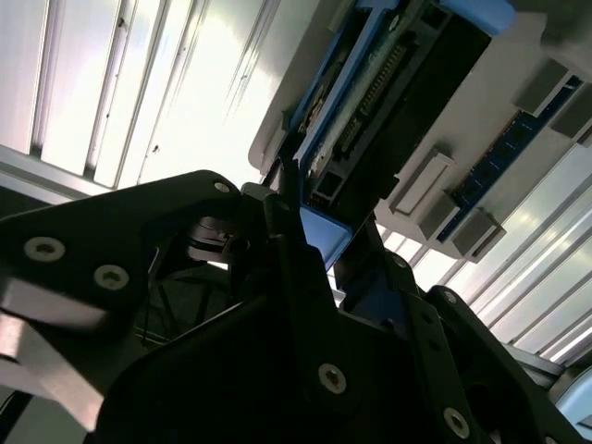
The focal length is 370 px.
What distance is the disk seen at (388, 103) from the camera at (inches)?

That's 4.2 in.

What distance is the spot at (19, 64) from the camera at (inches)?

That's 9.6 in.

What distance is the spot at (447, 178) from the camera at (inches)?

That's 10.7 in.

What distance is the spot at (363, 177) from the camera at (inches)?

That's 4.5 in.

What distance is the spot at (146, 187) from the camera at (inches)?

That's 3.6 in.

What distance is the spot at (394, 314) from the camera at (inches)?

That's 3.9 in.

